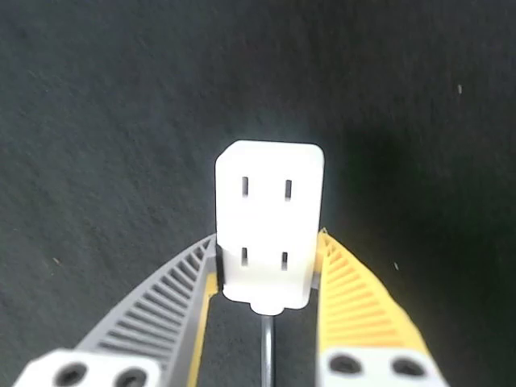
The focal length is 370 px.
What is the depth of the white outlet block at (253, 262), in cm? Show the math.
Real size ~ 3.2 cm
Opposite edges: (215, 261), (314, 266)
Size in pixels = sqrt((314 - 215)**2 + (266 - 261)**2) = 99 px
Depth = focal length * real size / size in pixels = 370 * 3.2 / 99 = 12.0 cm
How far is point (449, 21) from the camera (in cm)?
14.5
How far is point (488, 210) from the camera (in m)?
0.148
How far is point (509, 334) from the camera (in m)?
0.150
